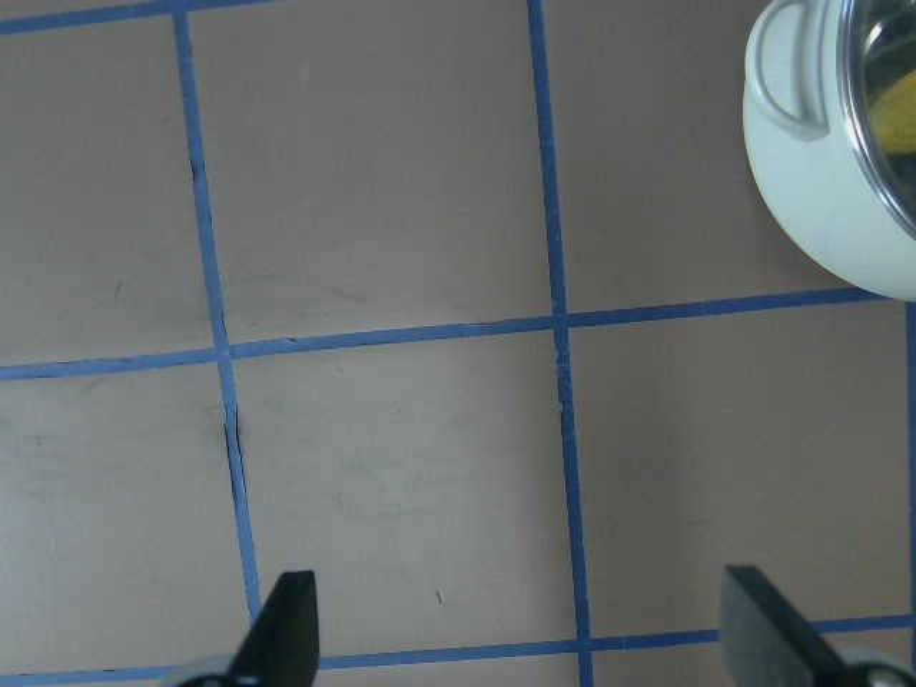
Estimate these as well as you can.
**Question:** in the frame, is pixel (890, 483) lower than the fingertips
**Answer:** no

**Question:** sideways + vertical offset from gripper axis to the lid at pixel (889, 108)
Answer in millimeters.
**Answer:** right by 218, up by 164

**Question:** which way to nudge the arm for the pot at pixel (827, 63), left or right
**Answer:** right

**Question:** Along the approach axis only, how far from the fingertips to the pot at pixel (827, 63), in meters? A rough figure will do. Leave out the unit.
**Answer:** 0.17

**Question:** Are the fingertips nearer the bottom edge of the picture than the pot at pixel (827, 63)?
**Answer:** yes

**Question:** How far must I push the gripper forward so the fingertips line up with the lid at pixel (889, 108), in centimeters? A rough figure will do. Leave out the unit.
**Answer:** 21

